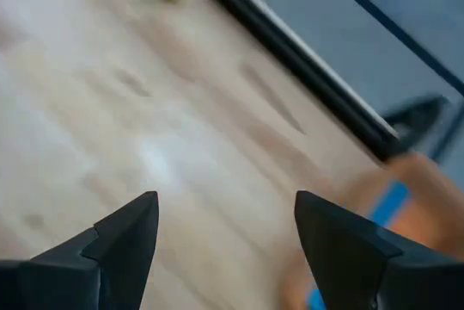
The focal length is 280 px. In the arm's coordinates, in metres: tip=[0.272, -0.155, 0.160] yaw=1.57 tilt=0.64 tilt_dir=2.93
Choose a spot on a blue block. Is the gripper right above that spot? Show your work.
Blue block: at (388, 207)
Where the gripper would land: (183, 220)
Gap right in the image ≈ 0.198 m
Gap up in the image ≈ 0.012 m
Image right, in the arm's axes = (cos(yaw), sin(yaw)) = (cos(1.57), sin(1.57)) = (0.001, 1.000)
Image up, in the arm's axes = (-sin(yaw), cos(yaw)) = (-1.000, 0.001)
Move = gap right × image right + gap up × image up = 0.198 × (0.001, 1.000) + 0.012 × (-1.000, 0.001) = (-0.012, 0.198) m
New position = tip + move = (0.272, -0.155) + (-0.012, 0.198) = (0.260, 0.043) m
Distance to move = √((-0.012)² + 0.198²) = 0.198 m
Lined up (within 0.02 m)? 0.198 ≥ 0.02, so no
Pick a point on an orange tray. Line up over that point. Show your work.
Orange tray: at (427, 186)
Where the gripper would land: (183, 220)
Gap right in the image ≈ 0.254 m
Gap up in the image ≈ 0.035 m
Image right, in the arm's axes = (cos(yaw), sin(yaw)) = (cos(1.57), sin(1.57)) = (0.001, 1.000)
Image up, in the arm's axes = (-sin(yaw), cos(yaw)) = (-1.000, 0.001)
Move = gap right × image right + gap up × image up = 0.254 × (0.001, 1.000) + 0.035 × (-1.000, 0.001) = (-0.035, 0.254) m
New position = tip + move = (0.272, -0.155) + (-0.035, 0.254) = (0.237, 0.099) m
Distance to move = √((-0.035)² + 0.254²) = 0.256 m
Lined up before moving (within 0.02 m)? 0.256 ≥ 0.02, so no
